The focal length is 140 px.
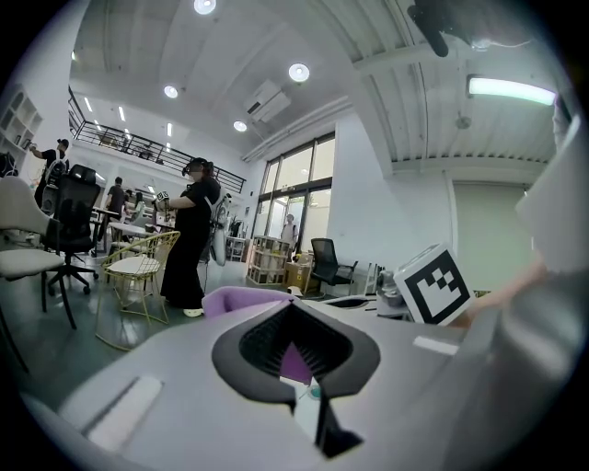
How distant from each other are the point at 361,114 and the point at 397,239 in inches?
76.34

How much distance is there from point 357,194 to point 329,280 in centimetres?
187.1

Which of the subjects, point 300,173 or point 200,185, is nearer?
point 200,185

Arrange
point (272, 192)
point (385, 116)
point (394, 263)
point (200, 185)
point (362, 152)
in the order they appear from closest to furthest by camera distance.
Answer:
point (200, 185) < point (385, 116) < point (394, 263) < point (362, 152) < point (272, 192)

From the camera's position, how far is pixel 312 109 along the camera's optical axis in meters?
3.639

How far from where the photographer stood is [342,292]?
2274 millimetres

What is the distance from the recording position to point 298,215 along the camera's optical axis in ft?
13.184

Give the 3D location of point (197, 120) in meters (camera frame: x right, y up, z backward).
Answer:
(-3.552, 4.321, -3.929)

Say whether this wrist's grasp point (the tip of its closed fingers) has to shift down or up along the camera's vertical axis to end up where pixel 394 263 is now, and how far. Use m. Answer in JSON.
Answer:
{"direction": "down", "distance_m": 0.470}

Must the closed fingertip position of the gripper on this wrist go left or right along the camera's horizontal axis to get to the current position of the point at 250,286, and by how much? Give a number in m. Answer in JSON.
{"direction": "left", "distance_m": 0.648}

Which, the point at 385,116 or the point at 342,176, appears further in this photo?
the point at 342,176

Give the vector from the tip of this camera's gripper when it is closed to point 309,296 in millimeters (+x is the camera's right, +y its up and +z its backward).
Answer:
(332, -1015, -2035)

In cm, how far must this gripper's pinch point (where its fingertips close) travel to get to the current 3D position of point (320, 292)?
263.9

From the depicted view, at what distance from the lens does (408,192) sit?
76.24 inches

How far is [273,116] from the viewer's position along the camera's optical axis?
3.927 meters

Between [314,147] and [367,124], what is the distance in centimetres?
300.7

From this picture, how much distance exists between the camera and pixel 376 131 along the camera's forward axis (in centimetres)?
140.3

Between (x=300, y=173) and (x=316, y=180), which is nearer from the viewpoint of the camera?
(x=316, y=180)

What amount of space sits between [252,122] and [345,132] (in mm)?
3571

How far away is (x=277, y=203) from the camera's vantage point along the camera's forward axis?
4758 millimetres

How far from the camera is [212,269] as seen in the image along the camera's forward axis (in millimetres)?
2653

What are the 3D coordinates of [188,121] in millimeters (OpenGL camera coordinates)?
(-3849, 4219, -3748)

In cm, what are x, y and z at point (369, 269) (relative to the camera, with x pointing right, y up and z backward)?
(107.8, -51.2, -167.2)

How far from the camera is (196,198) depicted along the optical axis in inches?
40.63

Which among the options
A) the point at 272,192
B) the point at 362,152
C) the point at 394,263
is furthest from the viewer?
the point at 272,192

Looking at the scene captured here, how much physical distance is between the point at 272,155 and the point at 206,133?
2.973 m

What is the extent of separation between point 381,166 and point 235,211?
546.9cm
